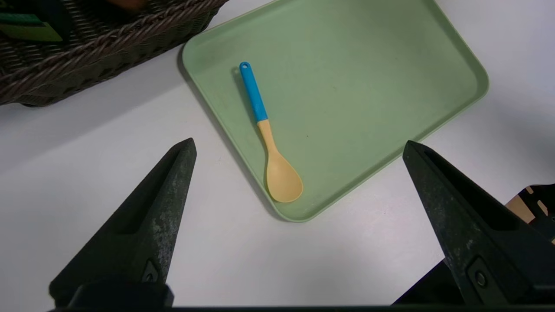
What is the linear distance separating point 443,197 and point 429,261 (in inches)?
12.54

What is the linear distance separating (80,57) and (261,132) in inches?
7.51

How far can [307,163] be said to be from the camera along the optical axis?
350mm

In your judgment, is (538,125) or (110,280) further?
(538,125)

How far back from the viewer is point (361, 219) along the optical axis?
0.350 meters

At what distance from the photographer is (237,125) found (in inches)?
13.59

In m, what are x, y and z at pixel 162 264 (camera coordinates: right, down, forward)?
(-0.035, 0.033, 0.086)

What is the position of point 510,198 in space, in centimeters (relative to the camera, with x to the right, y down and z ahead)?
(33.2, 5.8, 39.2)

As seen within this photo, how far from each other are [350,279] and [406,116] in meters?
0.230

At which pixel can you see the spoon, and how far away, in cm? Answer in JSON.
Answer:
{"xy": [268, 138], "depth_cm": 33.8}

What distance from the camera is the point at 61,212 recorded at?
0.975ft

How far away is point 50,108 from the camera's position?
0.317 metres

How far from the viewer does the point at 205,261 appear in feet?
1.019

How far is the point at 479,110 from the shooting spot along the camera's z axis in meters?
0.414

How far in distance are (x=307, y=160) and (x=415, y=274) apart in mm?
197

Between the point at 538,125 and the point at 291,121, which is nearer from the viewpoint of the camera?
the point at 291,121

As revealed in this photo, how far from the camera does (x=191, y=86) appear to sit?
1.145 ft

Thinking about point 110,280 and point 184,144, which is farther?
point 184,144
